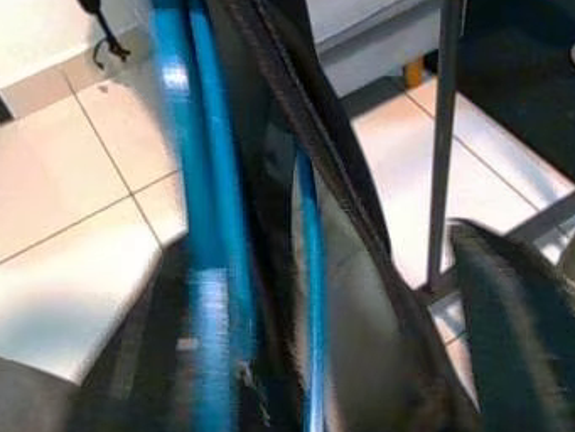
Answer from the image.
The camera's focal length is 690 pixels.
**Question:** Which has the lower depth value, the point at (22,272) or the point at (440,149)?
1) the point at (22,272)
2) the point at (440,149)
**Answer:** 2

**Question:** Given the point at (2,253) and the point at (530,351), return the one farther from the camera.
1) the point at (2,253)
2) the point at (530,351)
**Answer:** 1

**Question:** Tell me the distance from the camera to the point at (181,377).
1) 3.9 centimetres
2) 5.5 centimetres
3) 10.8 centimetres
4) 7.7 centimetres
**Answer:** 4

